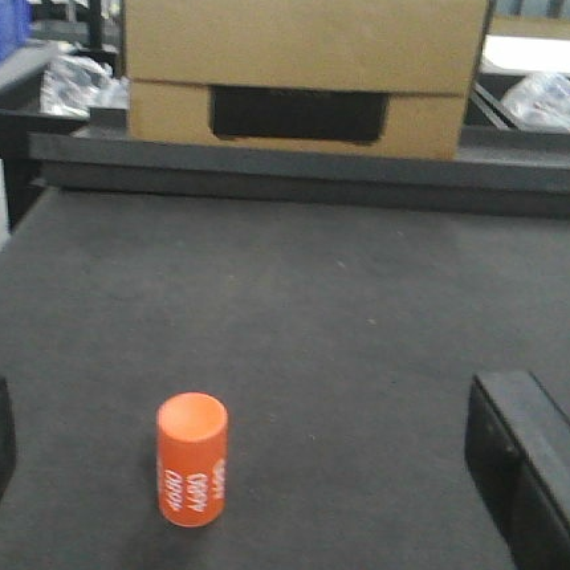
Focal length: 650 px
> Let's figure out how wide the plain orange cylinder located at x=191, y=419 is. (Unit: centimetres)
The plain orange cylinder located at x=191, y=419: about 4.5cm.
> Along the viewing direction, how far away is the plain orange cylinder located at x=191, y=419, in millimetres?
The camera is 428mm from the plain orange cylinder located at x=191, y=419.
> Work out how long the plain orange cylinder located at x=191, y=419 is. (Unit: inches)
My estimate is 3.5in.
